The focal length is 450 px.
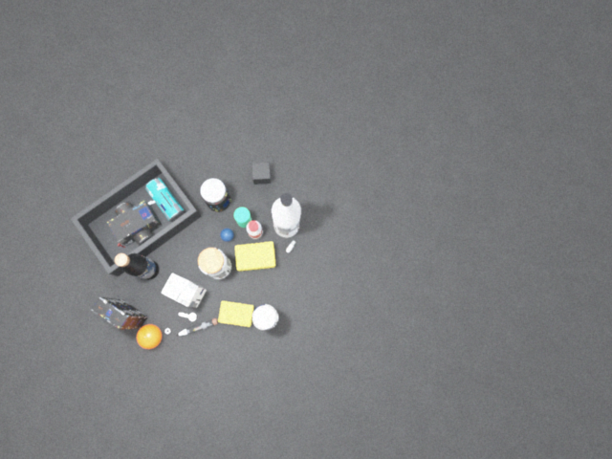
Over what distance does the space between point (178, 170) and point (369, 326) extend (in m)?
0.749

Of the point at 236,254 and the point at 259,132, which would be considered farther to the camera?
the point at 259,132

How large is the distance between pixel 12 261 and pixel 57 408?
45.0cm

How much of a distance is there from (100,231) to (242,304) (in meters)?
0.485

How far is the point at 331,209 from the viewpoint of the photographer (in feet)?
4.523

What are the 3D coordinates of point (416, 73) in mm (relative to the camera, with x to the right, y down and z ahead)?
(362, -512, 1482)

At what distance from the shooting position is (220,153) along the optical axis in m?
1.400

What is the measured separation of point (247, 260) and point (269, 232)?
116mm

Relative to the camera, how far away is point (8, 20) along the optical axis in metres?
1.463

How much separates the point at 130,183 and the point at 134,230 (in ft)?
0.482

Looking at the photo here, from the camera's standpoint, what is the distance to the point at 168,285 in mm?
1185

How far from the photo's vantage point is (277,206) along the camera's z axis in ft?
3.759

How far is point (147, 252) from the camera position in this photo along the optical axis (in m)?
1.309

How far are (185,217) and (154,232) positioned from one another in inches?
5.21

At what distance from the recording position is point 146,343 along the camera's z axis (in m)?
1.223

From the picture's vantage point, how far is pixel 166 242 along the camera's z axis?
4.389 feet

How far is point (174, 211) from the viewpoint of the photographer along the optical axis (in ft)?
4.257

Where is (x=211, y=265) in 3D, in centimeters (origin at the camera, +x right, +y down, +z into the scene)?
(-25.0, 9.5, 118.2)

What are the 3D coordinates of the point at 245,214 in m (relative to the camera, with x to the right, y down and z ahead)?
(-0.175, -0.043, 1.285)
